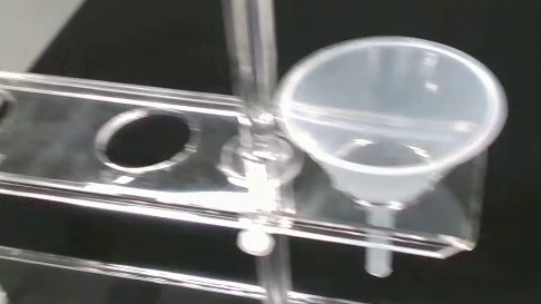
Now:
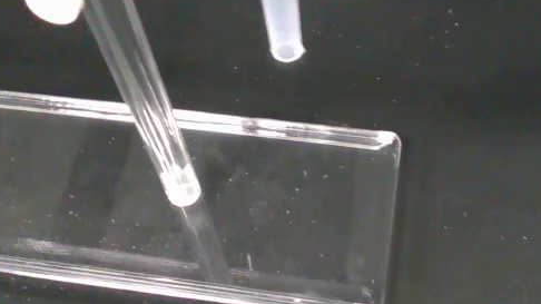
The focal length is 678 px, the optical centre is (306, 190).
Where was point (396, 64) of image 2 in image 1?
[437, 260]
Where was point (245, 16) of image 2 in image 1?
hidden
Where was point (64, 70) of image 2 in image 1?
[192, 253]
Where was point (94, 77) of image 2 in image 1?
[213, 259]
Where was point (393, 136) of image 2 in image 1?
out of view
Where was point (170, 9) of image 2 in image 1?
hidden
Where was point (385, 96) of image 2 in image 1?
[428, 285]
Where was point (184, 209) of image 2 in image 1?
out of view
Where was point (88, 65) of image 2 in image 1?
[209, 250]
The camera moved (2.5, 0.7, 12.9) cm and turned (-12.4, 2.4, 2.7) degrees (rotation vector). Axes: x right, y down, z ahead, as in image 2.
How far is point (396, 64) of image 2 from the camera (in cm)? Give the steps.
Same point in image 1: (437, 260)
Lens distortion: small
With the camera's turn undone = (437, 260) rotated by (12.4, -2.4, -2.7) degrees = (408, 107)
Parallax in y = 107 − 64 = 43 px
Pixels from centre = 107 − 190 = -83 px
Depth = (focal length × move down − pixels from centre × move ahead) / parallax = (678 × 0.7 − (-83) × 12.9) / 43 = (474.6 − (-1070.7)) / 43 = 1545.3 / 43 = 35.9 cm
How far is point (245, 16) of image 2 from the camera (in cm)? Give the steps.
Same point in image 1: hidden, so can't triangulate
Estimated depth ≈ 38.5 cm
